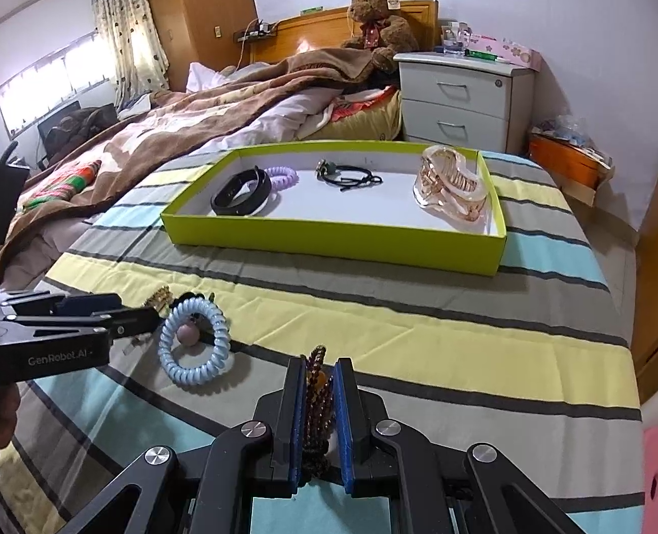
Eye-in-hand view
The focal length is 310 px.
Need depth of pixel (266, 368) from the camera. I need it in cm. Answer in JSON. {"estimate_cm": 16.5}
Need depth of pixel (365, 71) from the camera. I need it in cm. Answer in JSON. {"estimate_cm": 101.4}
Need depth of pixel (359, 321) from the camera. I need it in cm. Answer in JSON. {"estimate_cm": 18.2}
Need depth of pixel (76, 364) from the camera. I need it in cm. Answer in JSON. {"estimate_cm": 10.9}
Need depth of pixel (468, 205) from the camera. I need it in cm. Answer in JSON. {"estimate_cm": 21.7}
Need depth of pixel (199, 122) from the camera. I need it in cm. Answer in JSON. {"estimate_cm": 92.9}
